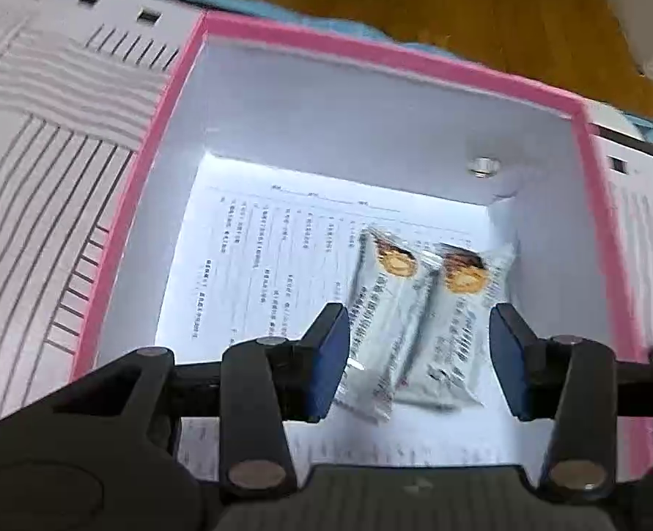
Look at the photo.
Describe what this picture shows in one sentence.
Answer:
A black two-fingered gripper is held over an open white box with a pink rim, which has a printed sheet of paper and two small wrapped snack-like packets inside.
Tell me: the pink-rimmed white box at pixel x=393, y=51 or pixel x=539, y=25, which is nearer the camera?
Answer:
the pink-rimmed white box at pixel x=393, y=51
Would you say pixel x=102, y=211 is behind pixel x=111, y=287, depth-wise, from the camera's view? Write 1 for yes and 0 for no.
Answer:
1
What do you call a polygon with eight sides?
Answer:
An octagon
Distance of pixel x=497, y=240 from camera < 20 centimetres? Write 1 for yes and 0 for no.
Answer:
0
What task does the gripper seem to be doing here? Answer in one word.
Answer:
Grasping
